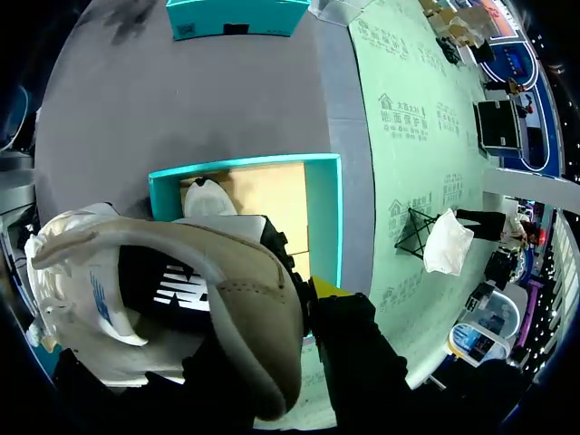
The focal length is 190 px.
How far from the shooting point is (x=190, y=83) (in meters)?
0.314

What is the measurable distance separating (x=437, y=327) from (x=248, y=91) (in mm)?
5081

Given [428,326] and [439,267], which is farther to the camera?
[428,326]

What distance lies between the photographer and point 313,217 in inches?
16.40

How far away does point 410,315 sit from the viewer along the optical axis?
211.9 centimetres

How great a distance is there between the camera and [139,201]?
0.323 metres

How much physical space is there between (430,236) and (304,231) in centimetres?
147.1

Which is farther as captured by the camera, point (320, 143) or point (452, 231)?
point (452, 231)

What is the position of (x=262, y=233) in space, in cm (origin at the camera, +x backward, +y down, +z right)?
(-12.6, 1.6, -2.1)

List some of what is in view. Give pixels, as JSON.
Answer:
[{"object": "sneaker", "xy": [246, 309]}]

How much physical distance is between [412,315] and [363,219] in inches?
80.78

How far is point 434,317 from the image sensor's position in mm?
2554

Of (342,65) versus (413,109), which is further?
(413,109)

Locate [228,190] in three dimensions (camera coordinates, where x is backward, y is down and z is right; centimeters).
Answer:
(-37.9, -3.7, -13.5)

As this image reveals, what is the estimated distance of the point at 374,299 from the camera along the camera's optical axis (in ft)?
5.689

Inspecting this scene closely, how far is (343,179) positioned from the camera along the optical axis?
1382 millimetres

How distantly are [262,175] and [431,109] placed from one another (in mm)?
2420

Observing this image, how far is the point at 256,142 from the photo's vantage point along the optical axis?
389mm
